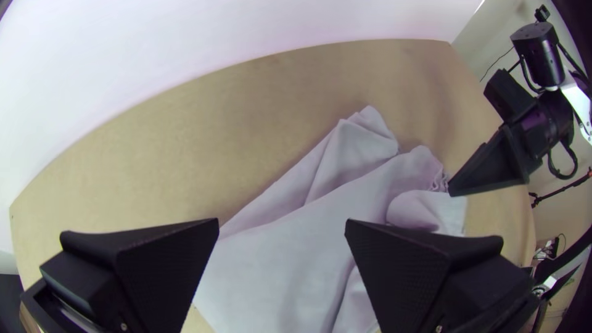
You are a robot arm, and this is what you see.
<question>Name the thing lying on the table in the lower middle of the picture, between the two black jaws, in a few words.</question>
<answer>A pale, light-coloured cloth</answer>
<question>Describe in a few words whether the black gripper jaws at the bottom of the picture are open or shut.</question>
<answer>Open, with a wide gap</answer>
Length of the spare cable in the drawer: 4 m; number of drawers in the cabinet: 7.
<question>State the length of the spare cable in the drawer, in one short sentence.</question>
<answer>The spare cable in the drawer is 4 m long.</answer>
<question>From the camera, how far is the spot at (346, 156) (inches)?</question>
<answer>8.8 inches.</answer>
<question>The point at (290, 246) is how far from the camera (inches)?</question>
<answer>7.6 inches.</answer>
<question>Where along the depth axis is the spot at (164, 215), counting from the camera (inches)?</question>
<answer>7.6 inches.</answer>
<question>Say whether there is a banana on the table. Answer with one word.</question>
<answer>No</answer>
